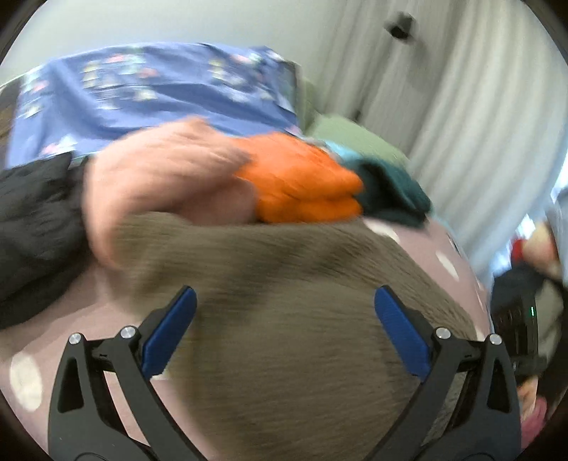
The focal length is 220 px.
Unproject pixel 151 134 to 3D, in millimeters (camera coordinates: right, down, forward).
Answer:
(-174, -121, 232)

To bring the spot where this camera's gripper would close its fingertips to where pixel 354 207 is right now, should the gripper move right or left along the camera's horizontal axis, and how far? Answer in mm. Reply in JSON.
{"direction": "right", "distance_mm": 137}

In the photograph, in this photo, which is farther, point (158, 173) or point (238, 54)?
point (238, 54)

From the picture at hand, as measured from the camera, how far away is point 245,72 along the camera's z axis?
856 mm

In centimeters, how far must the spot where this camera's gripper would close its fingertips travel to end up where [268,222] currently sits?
18.3

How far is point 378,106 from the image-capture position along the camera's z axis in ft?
3.34

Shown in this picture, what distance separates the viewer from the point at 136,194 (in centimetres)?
17.4

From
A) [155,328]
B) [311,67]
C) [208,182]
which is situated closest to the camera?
[155,328]

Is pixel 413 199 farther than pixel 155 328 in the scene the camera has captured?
Yes

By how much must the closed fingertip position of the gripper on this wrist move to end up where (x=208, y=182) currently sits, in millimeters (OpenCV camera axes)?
(-83, -84, 102)

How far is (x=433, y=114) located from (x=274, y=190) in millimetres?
1067

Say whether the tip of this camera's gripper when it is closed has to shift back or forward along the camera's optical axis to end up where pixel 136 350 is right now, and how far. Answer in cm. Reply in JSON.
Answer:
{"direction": "back", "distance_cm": 7.2}

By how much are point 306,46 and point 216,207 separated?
1.48 m

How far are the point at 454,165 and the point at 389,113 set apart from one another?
44.9 cm

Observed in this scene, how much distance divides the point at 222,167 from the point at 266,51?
1.09 m

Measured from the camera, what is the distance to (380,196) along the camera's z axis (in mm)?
447

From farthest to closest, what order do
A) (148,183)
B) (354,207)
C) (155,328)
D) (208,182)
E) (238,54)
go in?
(238,54), (354,207), (208,182), (148,183), (155,328)

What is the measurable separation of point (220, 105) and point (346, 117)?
0.78 m

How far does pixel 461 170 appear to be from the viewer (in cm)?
77.7

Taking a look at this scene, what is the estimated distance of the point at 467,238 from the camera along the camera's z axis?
0.78m

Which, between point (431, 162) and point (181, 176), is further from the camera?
point (431, 162)

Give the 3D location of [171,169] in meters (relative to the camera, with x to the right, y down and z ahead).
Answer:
(-0.117, -0.059, 0.202)

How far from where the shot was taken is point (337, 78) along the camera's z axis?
1.17 m

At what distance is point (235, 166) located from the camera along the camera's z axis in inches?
9.85

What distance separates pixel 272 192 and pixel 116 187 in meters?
0.20

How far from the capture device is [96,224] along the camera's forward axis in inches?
6.07

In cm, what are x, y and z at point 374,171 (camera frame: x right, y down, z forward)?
(19.8, -11.8, 43.4)
